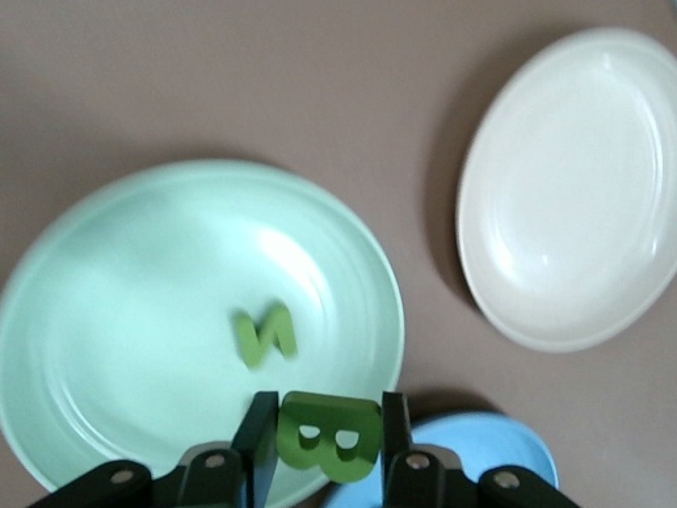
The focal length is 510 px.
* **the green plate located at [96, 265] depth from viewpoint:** 0.24 m
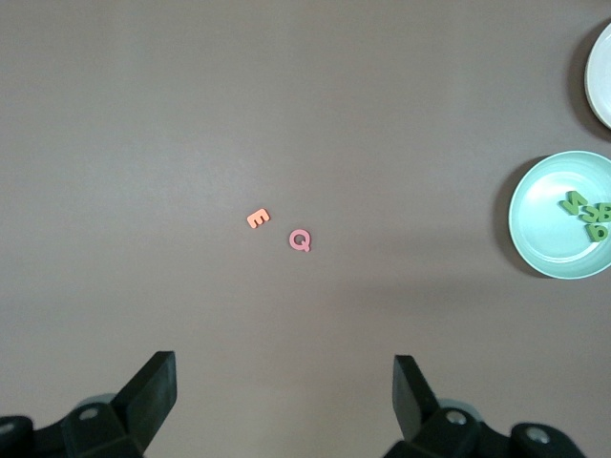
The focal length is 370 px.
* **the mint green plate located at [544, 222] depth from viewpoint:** 0.59 m
